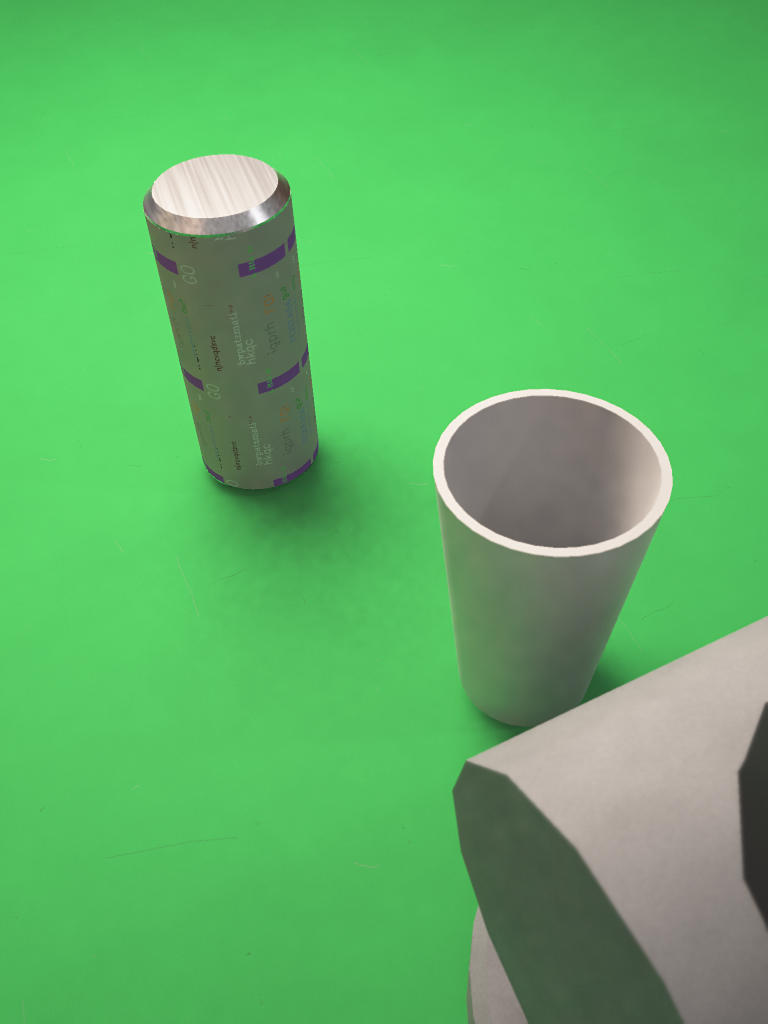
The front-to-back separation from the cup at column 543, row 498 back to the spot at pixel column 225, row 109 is 14.0 in.
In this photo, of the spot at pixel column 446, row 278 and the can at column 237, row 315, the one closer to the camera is the can at column 237, row 315.
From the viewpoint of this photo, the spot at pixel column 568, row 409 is 11.9 in away.
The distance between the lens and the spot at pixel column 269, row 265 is 13.5 in.
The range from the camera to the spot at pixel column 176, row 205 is 13.1 in.
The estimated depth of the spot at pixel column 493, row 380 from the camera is 18.5 in.
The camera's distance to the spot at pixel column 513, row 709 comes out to 13.1 in.
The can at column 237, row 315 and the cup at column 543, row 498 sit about 5.1 in from each other.
